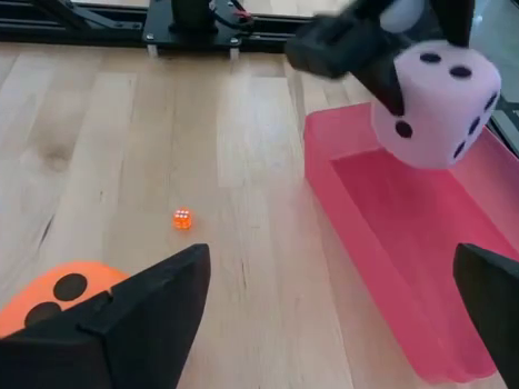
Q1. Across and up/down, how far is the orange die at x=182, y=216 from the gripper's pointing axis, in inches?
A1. left 4.6 inches; down 2.8 inches

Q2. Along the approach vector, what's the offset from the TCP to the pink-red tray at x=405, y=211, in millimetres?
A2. 249 millimetres

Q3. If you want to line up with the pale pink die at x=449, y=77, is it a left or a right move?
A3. right

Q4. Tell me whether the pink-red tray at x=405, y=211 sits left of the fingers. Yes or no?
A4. no

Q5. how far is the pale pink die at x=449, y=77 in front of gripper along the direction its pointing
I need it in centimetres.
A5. 17.9 centimetres

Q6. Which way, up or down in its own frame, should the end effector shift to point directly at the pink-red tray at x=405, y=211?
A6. down

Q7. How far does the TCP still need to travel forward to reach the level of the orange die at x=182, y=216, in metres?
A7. 0.199 metres

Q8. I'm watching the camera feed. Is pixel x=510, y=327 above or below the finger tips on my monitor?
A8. below

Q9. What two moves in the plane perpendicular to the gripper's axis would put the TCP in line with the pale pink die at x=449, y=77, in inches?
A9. right 3.8 inches; up 1.8 inches

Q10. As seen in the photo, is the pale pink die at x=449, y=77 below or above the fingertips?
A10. above

